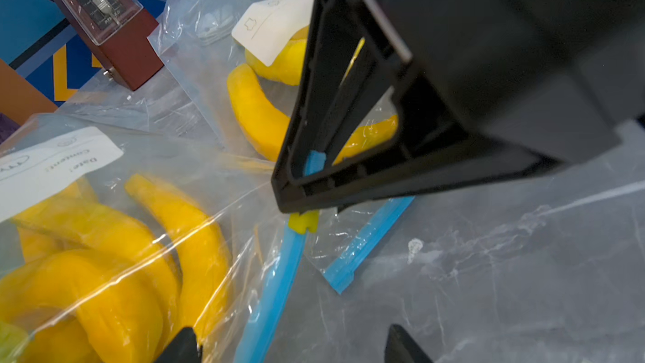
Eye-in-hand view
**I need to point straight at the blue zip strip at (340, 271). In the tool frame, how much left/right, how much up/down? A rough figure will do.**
To line the gripper up with the blue zip strip at (340, 271) in its own frame, it should move 3 centimetres to the right and 4 centimetres down.

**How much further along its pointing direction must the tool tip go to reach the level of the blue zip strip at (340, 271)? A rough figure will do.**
Still 7 centimetres.

